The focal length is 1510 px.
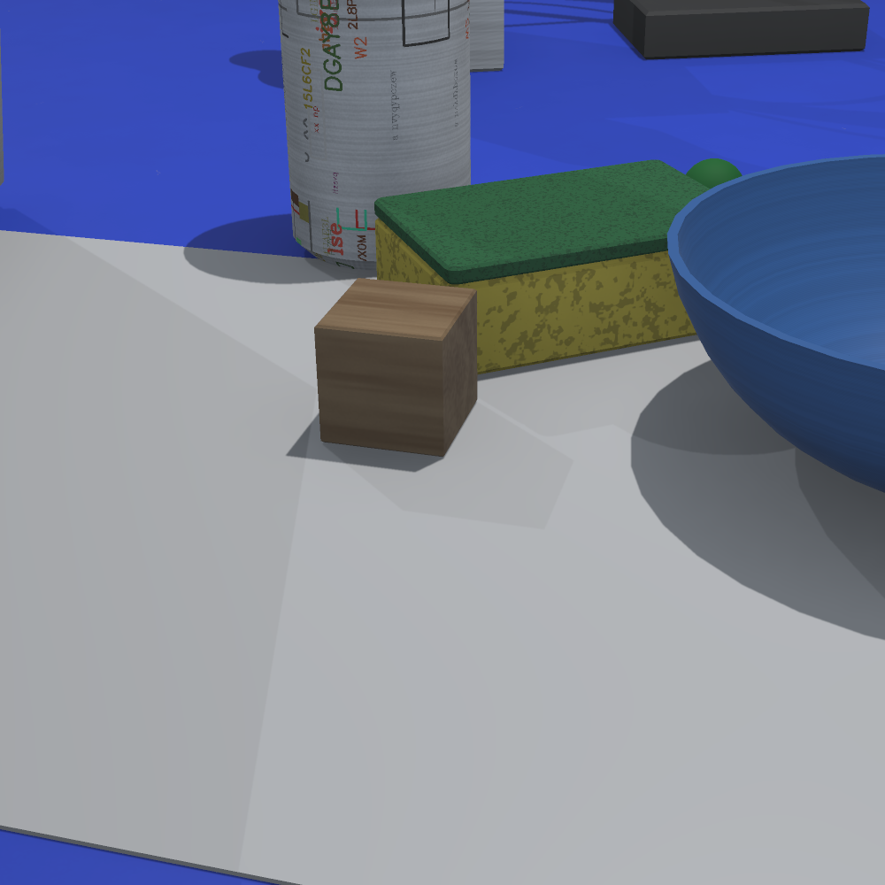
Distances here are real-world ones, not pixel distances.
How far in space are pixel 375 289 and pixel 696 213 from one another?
0.10 meters

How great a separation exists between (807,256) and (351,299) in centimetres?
15.2

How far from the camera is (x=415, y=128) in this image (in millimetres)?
546

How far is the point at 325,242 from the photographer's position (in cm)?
57.0

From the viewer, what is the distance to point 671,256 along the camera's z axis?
41.8cm

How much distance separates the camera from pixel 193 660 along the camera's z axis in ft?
1.17

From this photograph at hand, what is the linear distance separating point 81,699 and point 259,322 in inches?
8.45

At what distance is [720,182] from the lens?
601 millimetres

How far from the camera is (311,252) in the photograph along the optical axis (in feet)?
1.90

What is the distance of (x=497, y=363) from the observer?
49.1cm

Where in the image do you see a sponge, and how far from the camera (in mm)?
(548, 257), 480 mm

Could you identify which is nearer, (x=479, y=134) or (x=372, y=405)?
(x=372, y=405)

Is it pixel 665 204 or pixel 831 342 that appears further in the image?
pixel 665 204

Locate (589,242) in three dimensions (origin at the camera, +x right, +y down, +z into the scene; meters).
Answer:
(0.048, -0.064, 0.487)

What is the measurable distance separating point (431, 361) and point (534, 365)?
7.7cm

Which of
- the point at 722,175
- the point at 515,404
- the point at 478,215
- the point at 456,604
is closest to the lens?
the point at 456,604

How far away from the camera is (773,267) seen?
48.3 cm

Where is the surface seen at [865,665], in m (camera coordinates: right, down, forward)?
(0.099, 0.052, 0.351)
